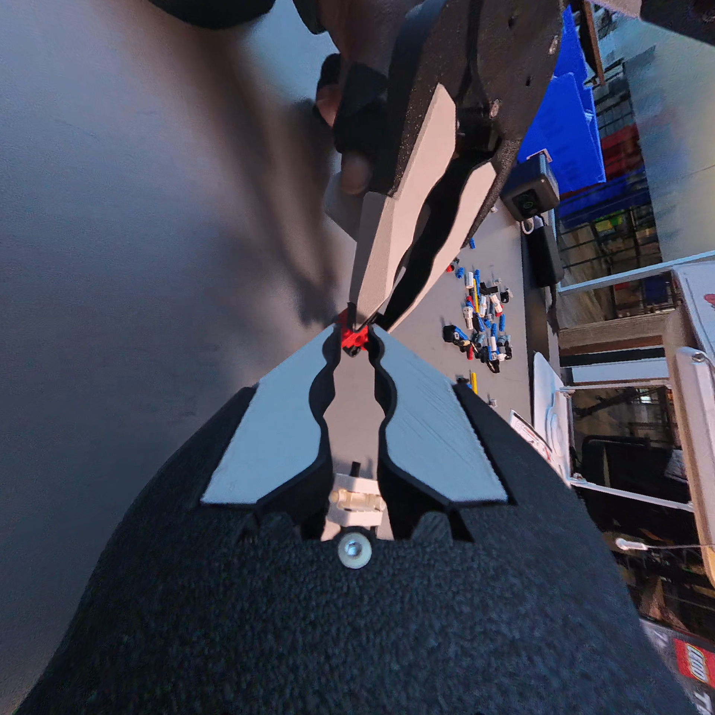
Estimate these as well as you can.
**Quick one: the spot at (659, 305) or the spot at (420, 167), which is farther out from the camera?
1: the spot at (420, 167) 2: the spot at (659, 305)**
2: the spot at (659, 305)

**Is the table at (116, 232) or is the spot at (430, 37) the farther one from the camera?
1: the spot at (430, 37) 2: the table at (116, 232)**
2: the table at (116, 232)

**farther from camera: the spot at (413, 464) or the spot at (120, 383)?
1: the spot at (120, 383) 2: the spot at (413, 464)**
1: the spot at (120, 383)

**Estimate the distance that separates the table at (116, 232) and the spot at (380, 359).
1: 19 centimetres 2: 11 centimetres**
2: 11 centimetres

**Is the gap between the camera and the spot at (623, 108) smaller than 300 centimetres?
1: No 2: Yes**
1: No

